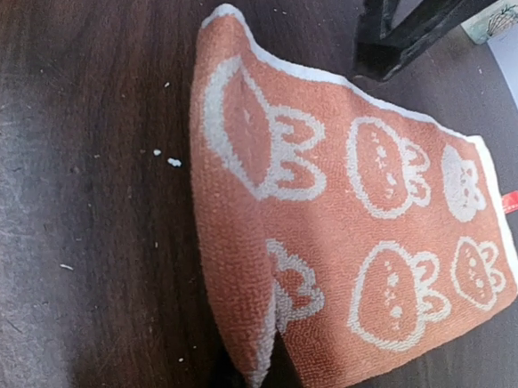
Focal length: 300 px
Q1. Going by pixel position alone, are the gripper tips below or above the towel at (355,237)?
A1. below

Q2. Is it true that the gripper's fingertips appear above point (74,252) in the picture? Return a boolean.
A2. false

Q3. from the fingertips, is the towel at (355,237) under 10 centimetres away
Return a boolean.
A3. true

